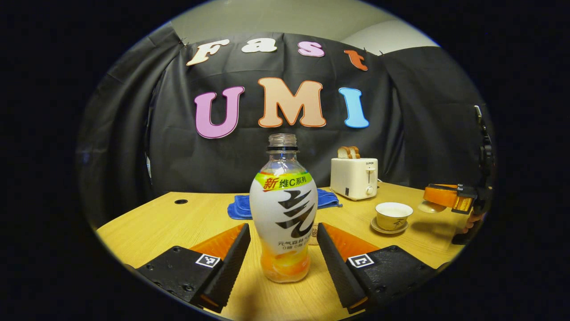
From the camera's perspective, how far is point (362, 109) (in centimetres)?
78.5

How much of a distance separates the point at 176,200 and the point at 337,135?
0.911 metres

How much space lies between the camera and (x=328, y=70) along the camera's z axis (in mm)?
746

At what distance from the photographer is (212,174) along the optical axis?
2.302 ft

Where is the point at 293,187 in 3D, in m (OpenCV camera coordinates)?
(0.006, 0.023, 0.116)

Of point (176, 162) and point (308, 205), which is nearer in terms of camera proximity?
point (308, 205)

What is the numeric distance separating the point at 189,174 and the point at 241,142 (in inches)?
14.24

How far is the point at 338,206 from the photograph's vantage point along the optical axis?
0.446 m

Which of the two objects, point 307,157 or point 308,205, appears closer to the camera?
point 308,205

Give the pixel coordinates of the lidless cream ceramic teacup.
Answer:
(393,216)

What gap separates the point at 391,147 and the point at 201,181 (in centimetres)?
123.9

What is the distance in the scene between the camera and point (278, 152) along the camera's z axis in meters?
0.133

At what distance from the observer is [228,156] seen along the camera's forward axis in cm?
70.9

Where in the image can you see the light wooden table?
[147, 227]

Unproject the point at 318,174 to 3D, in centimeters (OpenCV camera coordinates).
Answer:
(18.4, 7.1, 79.6)

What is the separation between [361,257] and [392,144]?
104.5 centimetres

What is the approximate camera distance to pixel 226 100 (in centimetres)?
67.9

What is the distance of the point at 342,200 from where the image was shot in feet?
1.672

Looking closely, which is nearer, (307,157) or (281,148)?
(281,148)
